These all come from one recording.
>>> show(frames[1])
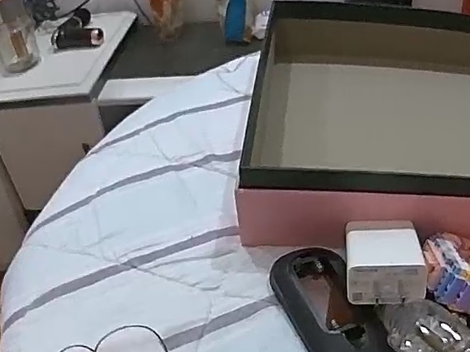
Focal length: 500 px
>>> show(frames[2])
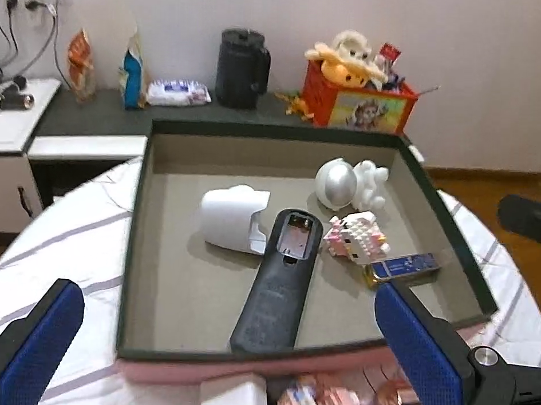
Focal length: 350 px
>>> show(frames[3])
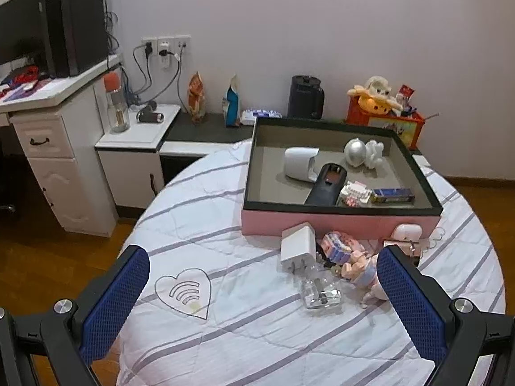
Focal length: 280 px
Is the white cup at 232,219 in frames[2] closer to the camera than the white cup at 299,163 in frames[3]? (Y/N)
Y
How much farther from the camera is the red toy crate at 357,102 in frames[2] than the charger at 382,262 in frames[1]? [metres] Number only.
0.736
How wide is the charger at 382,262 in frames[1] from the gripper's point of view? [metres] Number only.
0.039
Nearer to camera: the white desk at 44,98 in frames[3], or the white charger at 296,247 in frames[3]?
white charger
